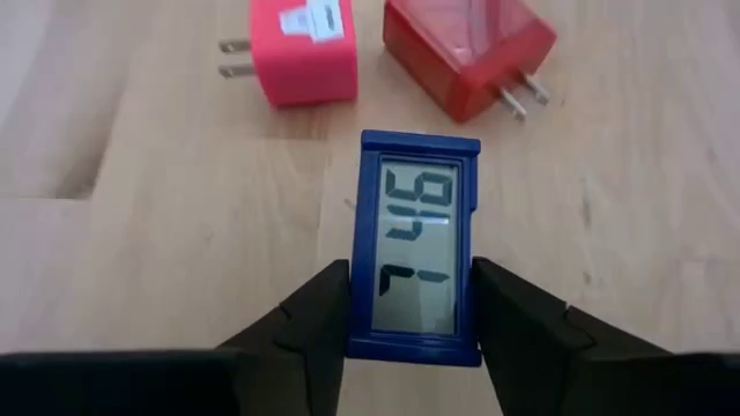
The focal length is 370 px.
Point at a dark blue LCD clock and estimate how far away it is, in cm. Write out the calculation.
Pixel: (417, 245)
Edges: (413, 362), (425, 134)
Size in the image = √((425 - 413)² + (362 - 134)²) = 228 px
Physical size ≈ 6.1 cm
Depth = focal length × physical size / size in the image = 370 × 6.1 / 228 = 9.9 cm
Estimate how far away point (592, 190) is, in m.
0.152
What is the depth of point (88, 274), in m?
0.141
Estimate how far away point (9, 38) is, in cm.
17.4
